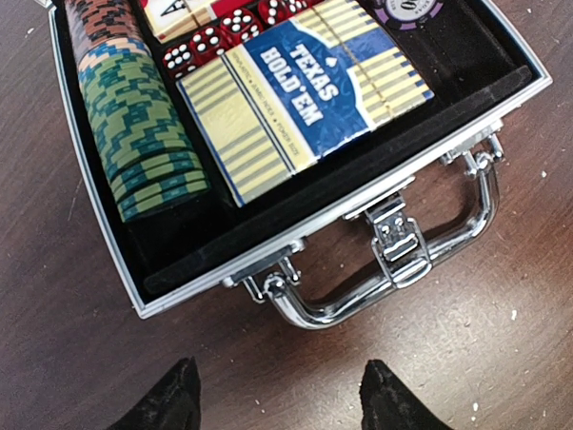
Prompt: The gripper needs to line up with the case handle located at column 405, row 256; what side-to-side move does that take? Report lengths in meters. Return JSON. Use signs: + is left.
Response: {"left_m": -0.049}

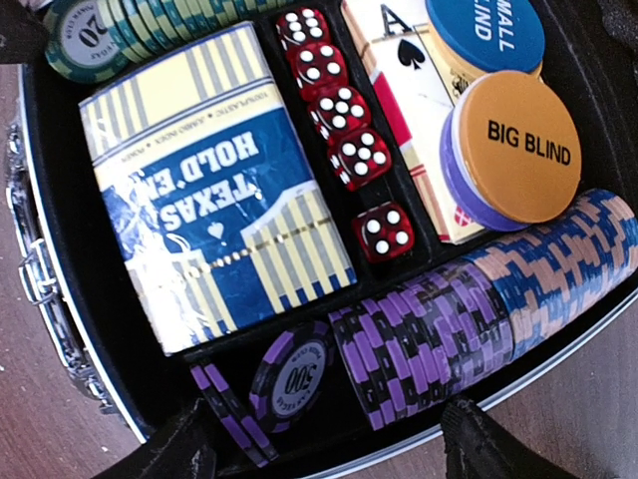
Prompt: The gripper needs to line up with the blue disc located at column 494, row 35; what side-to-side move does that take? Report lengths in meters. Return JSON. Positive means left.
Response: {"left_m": -0.056}

